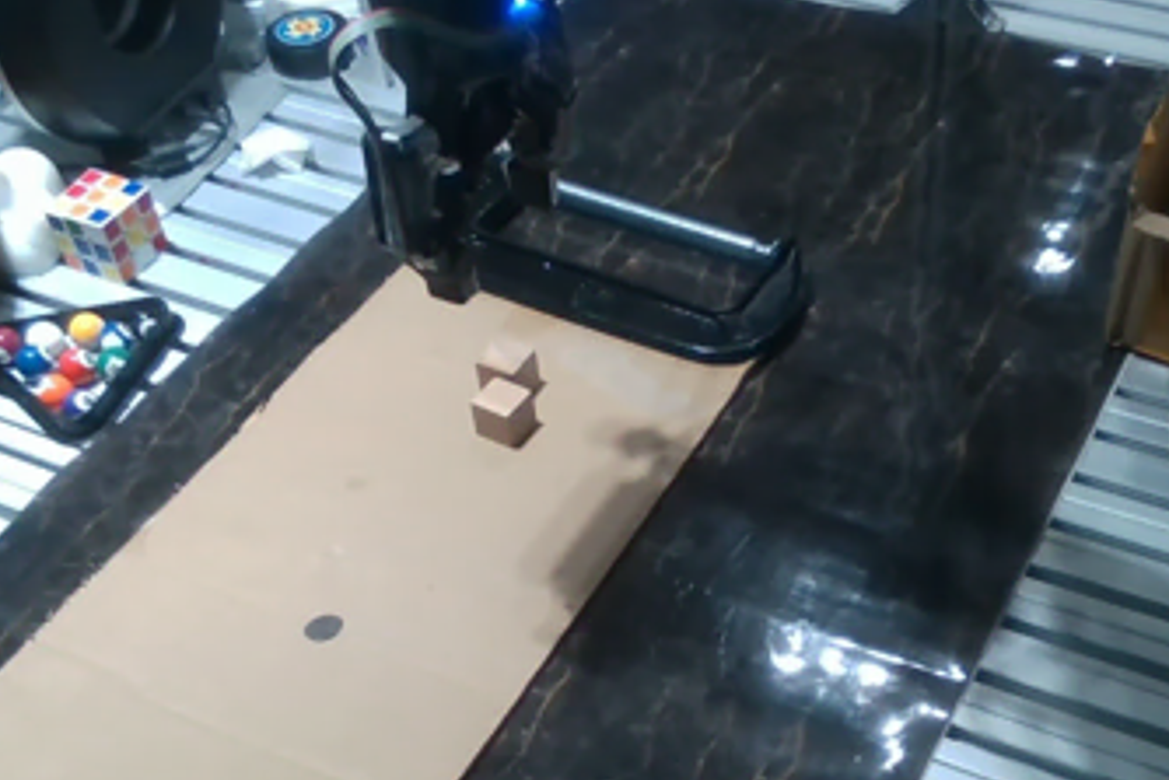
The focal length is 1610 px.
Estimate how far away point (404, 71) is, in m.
0.73
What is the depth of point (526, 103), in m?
0.79
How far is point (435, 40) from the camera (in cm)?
71.3
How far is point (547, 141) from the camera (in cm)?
83.9
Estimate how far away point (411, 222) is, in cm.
74.7
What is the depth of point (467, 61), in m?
0.72
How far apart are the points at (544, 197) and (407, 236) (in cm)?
12.7
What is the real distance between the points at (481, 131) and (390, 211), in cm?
5.7
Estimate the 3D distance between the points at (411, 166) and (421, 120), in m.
0.03
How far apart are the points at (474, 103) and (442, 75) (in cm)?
3.6
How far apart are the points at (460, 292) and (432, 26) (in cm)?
13.9
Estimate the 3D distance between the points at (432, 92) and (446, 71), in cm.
1.3
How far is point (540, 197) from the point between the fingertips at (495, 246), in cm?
4.3
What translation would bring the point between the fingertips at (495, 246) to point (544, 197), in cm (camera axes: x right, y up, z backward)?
2.4, 3.0, -2.0
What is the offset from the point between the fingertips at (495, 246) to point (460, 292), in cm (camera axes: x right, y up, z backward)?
-1.3, -3.0, 3.6
